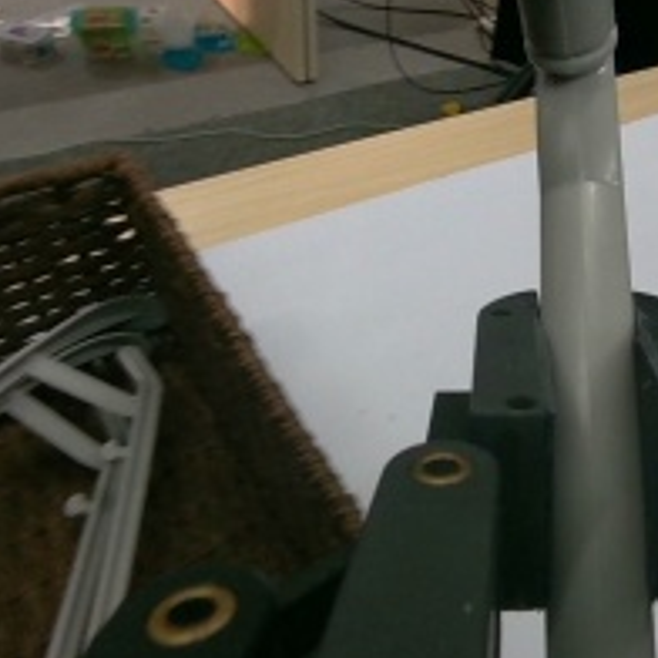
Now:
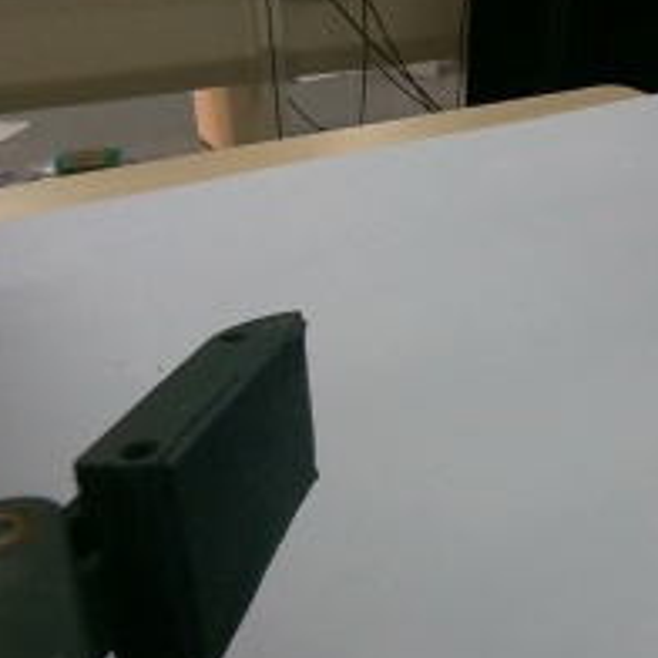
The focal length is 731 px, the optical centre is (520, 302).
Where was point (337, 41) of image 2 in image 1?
out of view
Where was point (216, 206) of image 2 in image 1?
[380, 235]
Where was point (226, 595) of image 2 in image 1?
on the gripper
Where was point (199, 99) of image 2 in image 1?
out of view
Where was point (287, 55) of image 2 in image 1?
out of view
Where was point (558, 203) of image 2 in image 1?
out of view
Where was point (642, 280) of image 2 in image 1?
out of view
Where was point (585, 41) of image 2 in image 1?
out of view
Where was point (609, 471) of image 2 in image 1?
out of view
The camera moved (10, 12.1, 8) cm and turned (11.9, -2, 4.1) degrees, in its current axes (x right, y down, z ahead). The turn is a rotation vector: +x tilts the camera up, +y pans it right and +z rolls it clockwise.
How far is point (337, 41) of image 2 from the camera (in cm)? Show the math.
Same point in image 1: out of view, so can't triangulate
Depth by eye ≈ 172.5 cm
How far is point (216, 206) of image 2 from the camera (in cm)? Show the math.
Same point in image 1: (380, 235)
Lens distortion: small
Without the rotation = (380, 235) rotated by (-11.9, 2, -4.1) degrees = (407, 397)
Parallax in x = 407 - 216 = 191 px
Pixels from centre = 407 - 520 = -113 px
Depth = (focal length * move right - pixels from centre * move ahead) / parallax = (731 * 10 - (-113) * 8) / 191 = (7310 - (-904)) / 191 = 8214 / 191 = 43.0 cm
